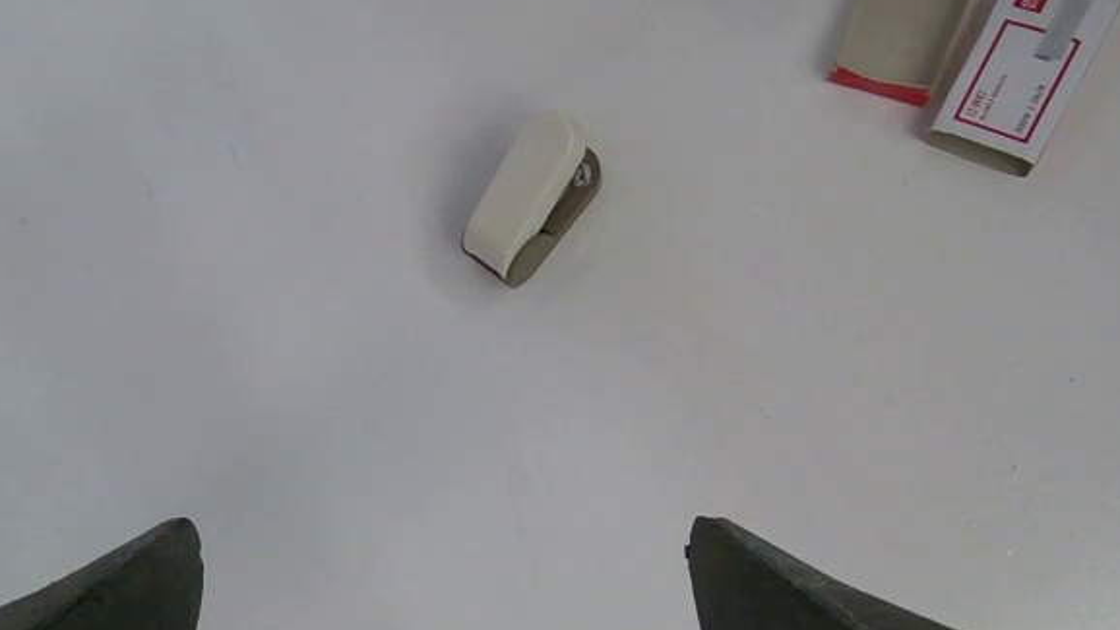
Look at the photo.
1. longest dimension the stapler @ (x=549, y=173)
I need it in cm.
~6.2 centimeters.
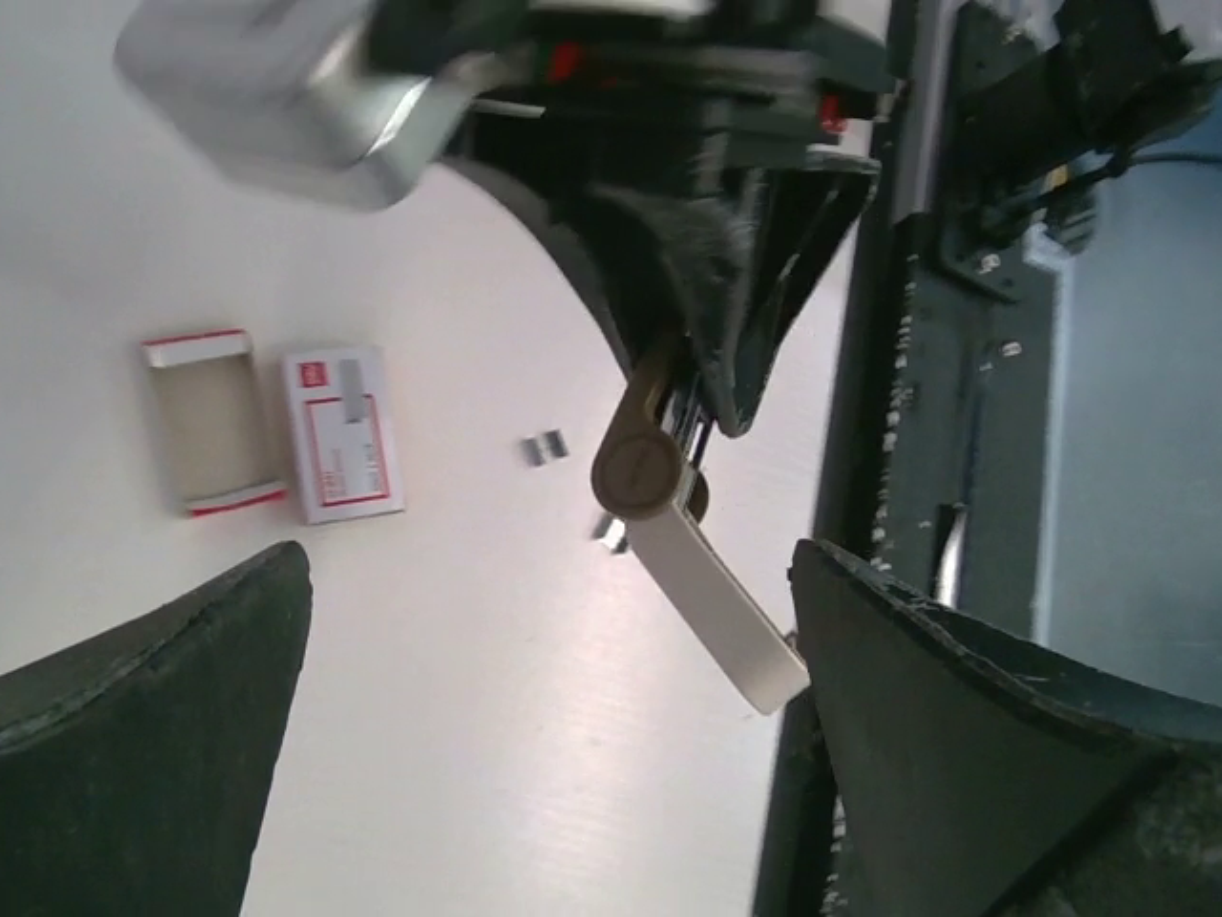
2. longest dimension the red-and-white box @ (x=338, y=402)
I need it in cm.
~6.7 centimeters.
